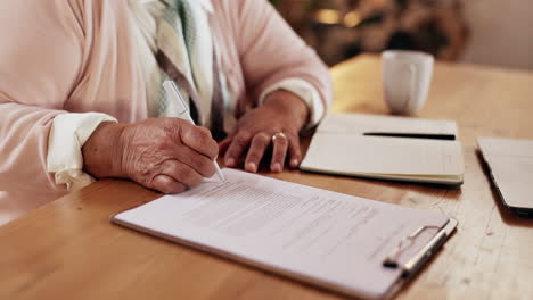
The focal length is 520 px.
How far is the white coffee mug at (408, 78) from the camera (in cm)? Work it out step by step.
Edges: (408, 50), (408, 115)
Actual span across the view ≈ 15.2 cm
Span in the image = 115 − 50 = 65 px
Distance = focal length × actual span / span in the image = 520 × 15.2 / 65 = 121.6 cm
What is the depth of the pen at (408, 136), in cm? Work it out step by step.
Edges: (363, 134), (456, 137)
Actual span across the view ≈ 18.1 cm
Span in the image = √((456 − 363)² + (137 − 134)²) = 93 px
Distance = focal length × actual span / span in the image = 520 × 18.1 / 93 = 101.2 cm
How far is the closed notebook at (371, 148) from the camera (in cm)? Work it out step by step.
Edges: (309, 143), (463, 154)
Actual span across the view ≈ 27.3 cm
Span in the image = √((463 − 309)² + (154 − 143)²) = 154 px
Distance = focal length × actual span / span in the image = 520 × 27.3 / 154 = 92.2 cm
